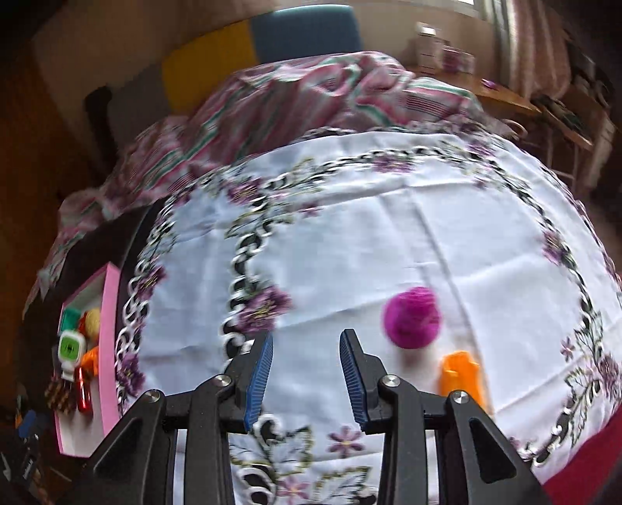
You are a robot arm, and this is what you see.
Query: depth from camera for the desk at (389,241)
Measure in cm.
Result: I'd say 25.3 cm.
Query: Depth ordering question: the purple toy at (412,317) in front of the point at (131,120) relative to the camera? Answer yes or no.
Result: yes
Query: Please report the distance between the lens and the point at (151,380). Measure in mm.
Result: Approximately 208 mm.
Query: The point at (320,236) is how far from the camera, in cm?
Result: Depth: 27.5 cm.
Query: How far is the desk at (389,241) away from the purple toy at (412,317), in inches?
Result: 4.2 in
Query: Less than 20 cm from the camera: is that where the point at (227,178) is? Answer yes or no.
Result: no
